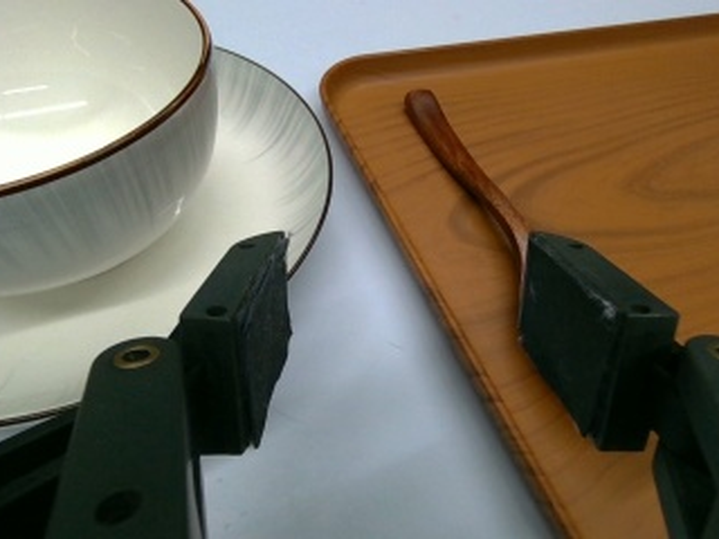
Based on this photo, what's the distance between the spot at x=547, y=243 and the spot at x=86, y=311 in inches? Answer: about 5.5 inches
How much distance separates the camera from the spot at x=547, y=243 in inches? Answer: about 4.0 inches
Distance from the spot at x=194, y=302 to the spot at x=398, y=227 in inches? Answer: about 4.4 inches
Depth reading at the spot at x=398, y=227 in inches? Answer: about 7.1 inches
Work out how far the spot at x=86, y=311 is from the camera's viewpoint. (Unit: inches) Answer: about 6.2 inches
